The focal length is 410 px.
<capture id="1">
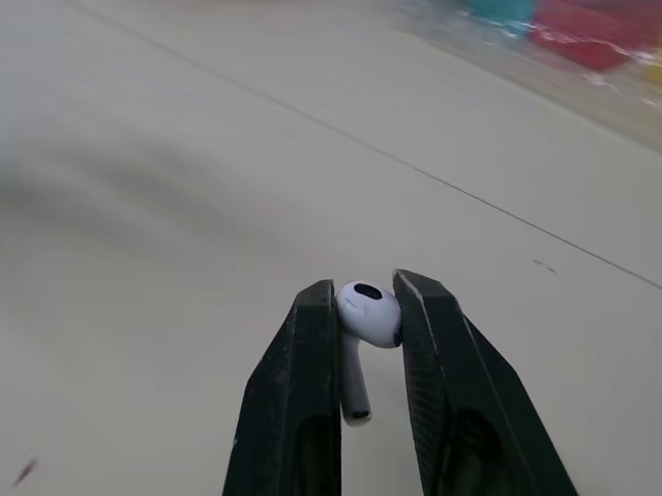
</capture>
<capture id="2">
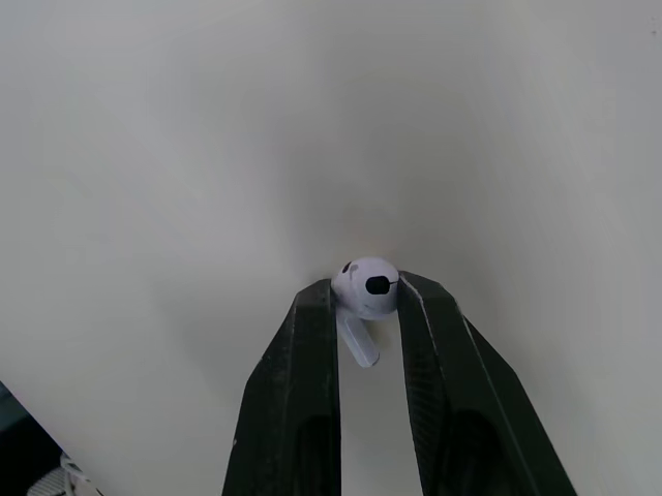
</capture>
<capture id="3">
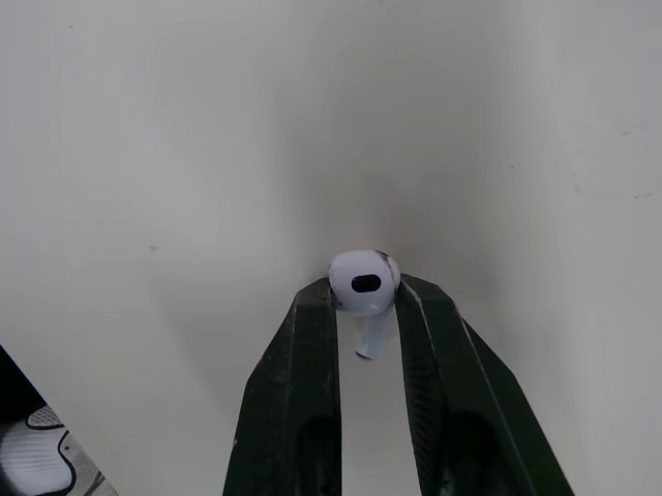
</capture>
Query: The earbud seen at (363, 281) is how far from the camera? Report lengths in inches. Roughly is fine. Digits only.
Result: 4
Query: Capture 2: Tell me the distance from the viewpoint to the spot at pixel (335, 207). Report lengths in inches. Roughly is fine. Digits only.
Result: 4
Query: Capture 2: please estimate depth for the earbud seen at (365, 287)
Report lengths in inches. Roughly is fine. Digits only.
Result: 4
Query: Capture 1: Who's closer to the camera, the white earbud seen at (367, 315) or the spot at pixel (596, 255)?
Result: white earbud seen at (367, 315)
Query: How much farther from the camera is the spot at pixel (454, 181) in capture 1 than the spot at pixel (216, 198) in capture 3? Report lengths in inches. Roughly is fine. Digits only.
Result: 6
